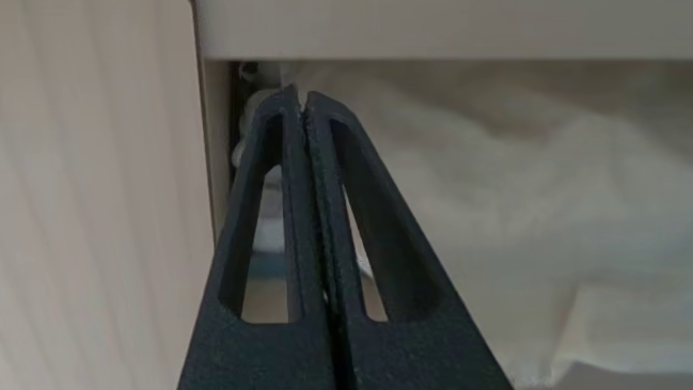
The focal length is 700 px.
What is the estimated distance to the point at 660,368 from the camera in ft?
2.693

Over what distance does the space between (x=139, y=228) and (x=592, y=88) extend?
1.599 ft

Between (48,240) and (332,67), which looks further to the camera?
(332,67)

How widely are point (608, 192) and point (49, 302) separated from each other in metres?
0.586

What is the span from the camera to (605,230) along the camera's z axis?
2.596 ft

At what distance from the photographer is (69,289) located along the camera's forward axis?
662 mm

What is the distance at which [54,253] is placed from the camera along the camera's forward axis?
2.031ft

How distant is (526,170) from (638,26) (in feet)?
0.902

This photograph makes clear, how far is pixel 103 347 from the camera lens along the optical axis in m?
0.743

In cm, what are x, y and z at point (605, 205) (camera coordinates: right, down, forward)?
(26.8, 0.8, 77.4)

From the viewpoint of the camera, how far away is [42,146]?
52.2 centimetres

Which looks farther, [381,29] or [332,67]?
[332,67]

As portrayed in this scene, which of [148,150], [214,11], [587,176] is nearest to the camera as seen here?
[214,11]

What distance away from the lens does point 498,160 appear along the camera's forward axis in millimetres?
760

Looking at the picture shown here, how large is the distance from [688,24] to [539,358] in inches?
16.78

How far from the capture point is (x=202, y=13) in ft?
1.509

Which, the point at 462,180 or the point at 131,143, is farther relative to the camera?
the point at 462,180

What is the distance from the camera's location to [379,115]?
756mm

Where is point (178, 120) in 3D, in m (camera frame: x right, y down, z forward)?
(-0.127, -0.057, 0.513)

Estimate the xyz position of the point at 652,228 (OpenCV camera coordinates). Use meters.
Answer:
(0.319, 0.032, 0.788)

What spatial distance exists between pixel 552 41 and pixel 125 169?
337mm

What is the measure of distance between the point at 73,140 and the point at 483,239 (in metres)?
0.456

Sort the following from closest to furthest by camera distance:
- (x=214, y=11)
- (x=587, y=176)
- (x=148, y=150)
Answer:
(x=214, y=11) → (x=148, y=150) → (x=587, y=176)
